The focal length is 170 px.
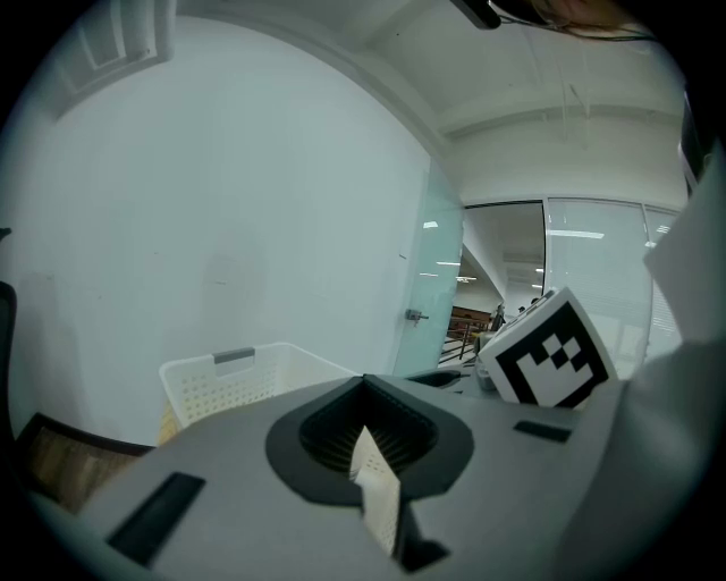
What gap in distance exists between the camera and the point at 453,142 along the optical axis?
183.4cm

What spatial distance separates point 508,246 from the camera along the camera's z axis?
3343 mm

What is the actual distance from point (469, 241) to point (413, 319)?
2176 mm

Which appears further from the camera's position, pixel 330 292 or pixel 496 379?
pixel 330 292

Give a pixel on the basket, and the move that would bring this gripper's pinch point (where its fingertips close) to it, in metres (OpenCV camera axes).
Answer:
(226, 381), offset (-0.241, 0.101, 0.114)

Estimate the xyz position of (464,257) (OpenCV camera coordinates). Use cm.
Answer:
(189.7, -64.1, 292.3)

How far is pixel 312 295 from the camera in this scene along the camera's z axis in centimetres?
83.0

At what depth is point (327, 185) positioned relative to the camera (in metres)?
0.78

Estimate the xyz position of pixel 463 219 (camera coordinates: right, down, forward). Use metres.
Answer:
(1.142, -0.820, 1.719)

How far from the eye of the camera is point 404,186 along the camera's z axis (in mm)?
1153

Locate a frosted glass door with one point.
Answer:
[437,284]

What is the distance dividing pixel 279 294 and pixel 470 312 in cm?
532.1

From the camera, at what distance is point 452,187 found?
147.9 centimetres

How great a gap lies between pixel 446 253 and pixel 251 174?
62.20 inches

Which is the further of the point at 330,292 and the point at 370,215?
the point at 370,215

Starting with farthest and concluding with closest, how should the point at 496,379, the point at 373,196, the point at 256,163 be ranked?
the point at 373,196, the point at 256,163, the point at 496,379

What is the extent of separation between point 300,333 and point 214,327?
15.23 inches

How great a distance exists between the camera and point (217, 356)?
0.21 m

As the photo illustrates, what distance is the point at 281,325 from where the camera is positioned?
74.7 cm
